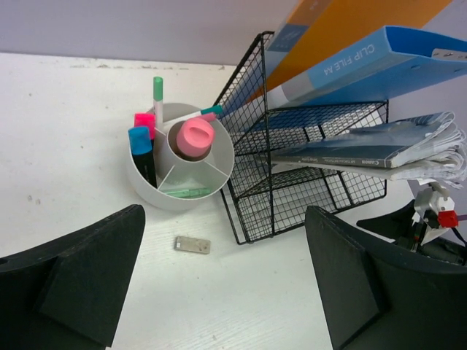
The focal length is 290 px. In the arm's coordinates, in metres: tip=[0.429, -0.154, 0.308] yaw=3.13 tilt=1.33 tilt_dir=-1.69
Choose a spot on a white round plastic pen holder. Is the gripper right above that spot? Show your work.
White round plastic pen holder: pixel (182, 171)
Where the gripper would land: (144, 269)
Offset right in the picture ~ 0.027 m
Offset up in the picture ~ 0.125 m
Picture right, in the arm's axes = (cos(yaw), sin(yaw)) = (cos(3.13), sin(3.13)) = (-1.000, 0.012)
Picture up, in the arm's axes = (-sin(yaw), cos(yaw)) = (-0.012, -1.000)
Move = offset right * picture right + offset up * picture up = 0.027 * (-1.000, 0.012) + 0.125 * (-0.012, -1.000) = (-0.029, -0.125) m
New position = tip + move = (0.429, -0.154) + (-0.029, -0.125) = (0.400, -0.279) m
Length of the move = sqrt((-0.029)**2 + (-0.125)**2) = 0.128 m
Lined up (within 0.02 m)? 0.128 >= 0.02, so no
